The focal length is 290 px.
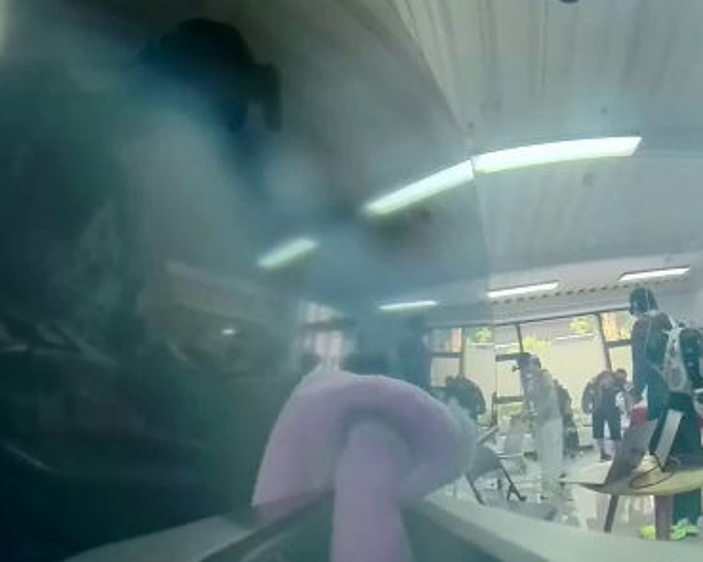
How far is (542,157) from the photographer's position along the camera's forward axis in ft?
5.683

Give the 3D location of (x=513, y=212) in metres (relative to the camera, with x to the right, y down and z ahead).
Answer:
(1.746, -0.821, 2.969)

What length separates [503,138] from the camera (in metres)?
2.129

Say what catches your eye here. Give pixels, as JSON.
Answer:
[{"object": "dark glass", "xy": [46, 309]}, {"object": "cloth", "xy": [366, 519]}]

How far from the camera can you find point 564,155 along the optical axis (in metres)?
1.685

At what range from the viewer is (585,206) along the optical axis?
9.028 ft

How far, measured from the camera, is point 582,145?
1.584 metres

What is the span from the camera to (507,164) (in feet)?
5.969

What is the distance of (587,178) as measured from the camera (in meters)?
2.388

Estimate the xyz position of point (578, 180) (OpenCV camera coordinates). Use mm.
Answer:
(2181, -1119, 2428)

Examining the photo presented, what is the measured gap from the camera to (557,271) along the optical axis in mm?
3667
